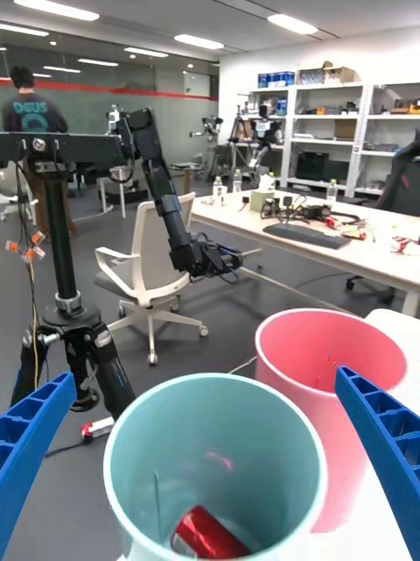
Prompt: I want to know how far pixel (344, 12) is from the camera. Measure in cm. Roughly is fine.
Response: About 504 cm.

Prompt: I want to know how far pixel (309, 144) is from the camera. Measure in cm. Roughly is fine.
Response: About 695 cm.

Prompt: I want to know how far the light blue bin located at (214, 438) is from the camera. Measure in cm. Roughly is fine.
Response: About 35 cm.

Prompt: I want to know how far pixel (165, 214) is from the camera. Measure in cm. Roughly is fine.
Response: About 56 cm.

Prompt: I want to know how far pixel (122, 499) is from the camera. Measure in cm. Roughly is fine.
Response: About 26 cm.

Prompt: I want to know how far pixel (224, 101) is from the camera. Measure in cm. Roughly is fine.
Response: About 767 cm.

